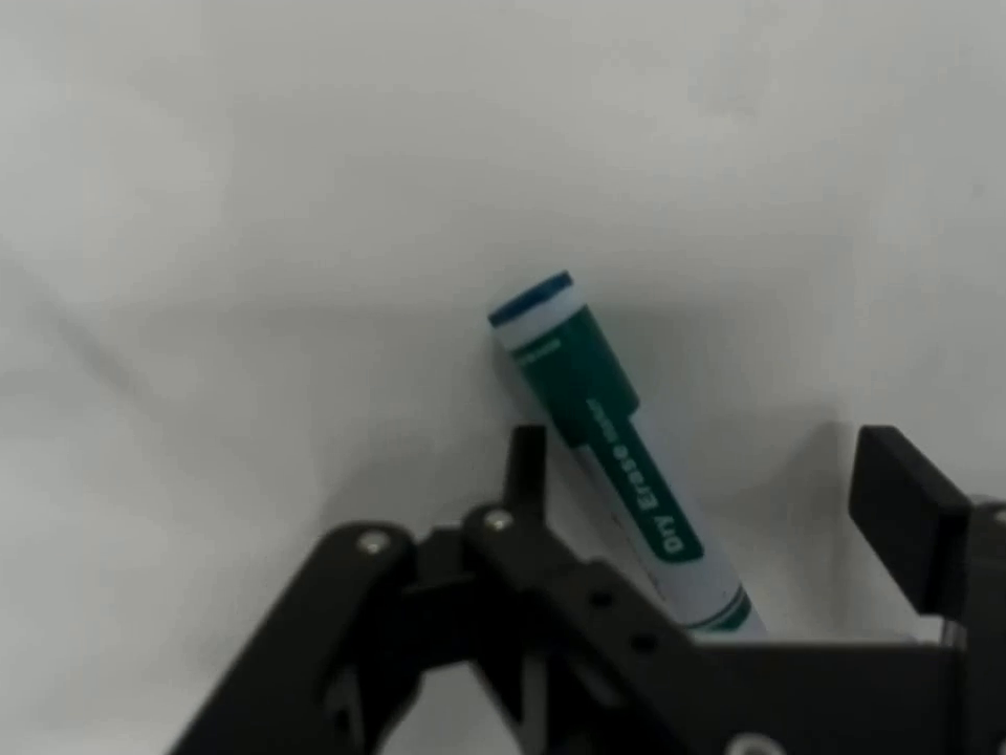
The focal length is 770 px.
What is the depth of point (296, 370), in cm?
17.2
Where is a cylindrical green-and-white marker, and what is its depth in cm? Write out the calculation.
Position in the image: (549, 333)
Opposite edges: (524, 291), (722, 631)
Span in the image = √((722 − 524)² + (631 − 291)²) = 393 px
True span ≈ 8.2 cm
Depth = focal length × true span / span in the image = 770 × 8.2 / 393 = 16.1 cm
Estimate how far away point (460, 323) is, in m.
0.172
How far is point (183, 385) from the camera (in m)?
0.172
